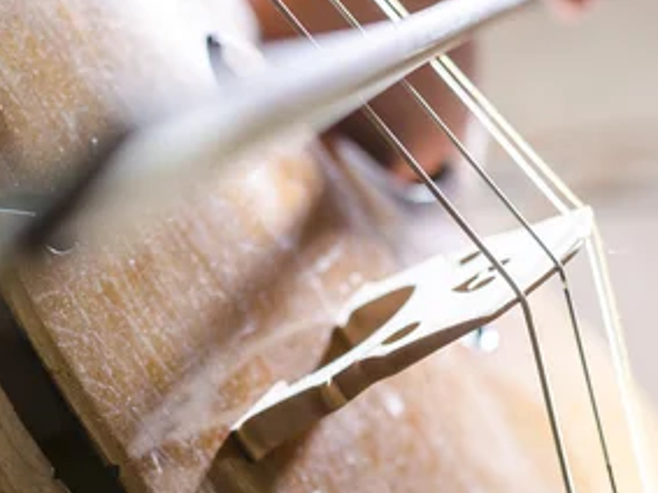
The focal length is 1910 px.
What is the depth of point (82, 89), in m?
0.44
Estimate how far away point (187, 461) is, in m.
0.42
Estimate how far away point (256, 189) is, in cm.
47.7
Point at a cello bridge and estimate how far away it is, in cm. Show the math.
Position in the image: (415, 322)
Endpoints: (238, 438), (587, 210)
Size in the image = √((587 − 238)² + (438 − 210)²) = 417 px
Physical size ≈ 9.5 cm
Distance from the camera = focal length × physical size ÷ size in the image = 1910 × 9.5 ÷ 417 = 43.5 cm
